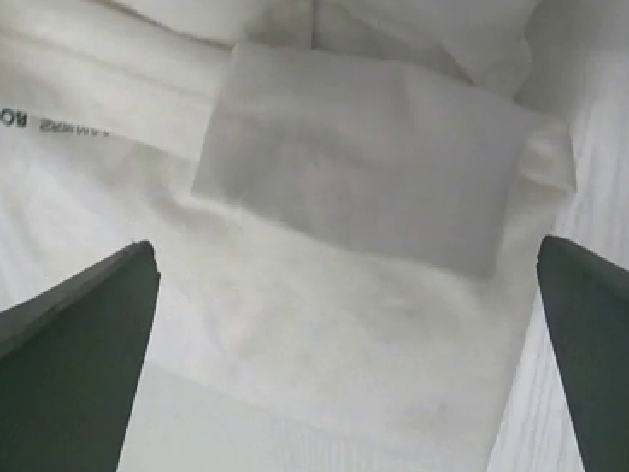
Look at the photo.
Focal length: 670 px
Between the point at (178, 192) and the point at (428, 41), the one lying at greater depth is the point at (178, 192).
The range offset of the point at (619, 88) beyond the point at (70, 317) is 9 cm.
The point at (306, 123) is at a depth of 20 cm.
The camera is separated from the point at (260, 21) by 21 cm.
Relative to the camera, the point at (619, 0) sits at a depth of 19 cm.
Measured point to point, the point at (260, 21) and the point at (178, 192) are 8 cm apart.
